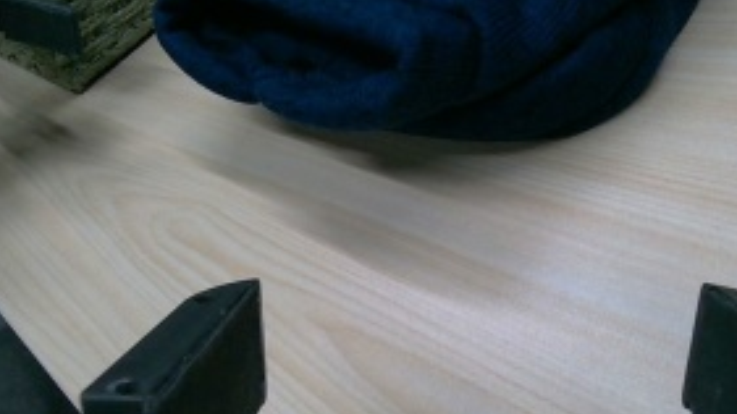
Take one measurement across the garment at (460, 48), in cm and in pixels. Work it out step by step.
True span ≈ 18.8 cm
Endpoints: (163, 48), (670, 48)
Span in pixels = 670 - 163 = 507 px
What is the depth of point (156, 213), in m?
0.25
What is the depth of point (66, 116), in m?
0.35
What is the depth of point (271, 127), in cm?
25.3
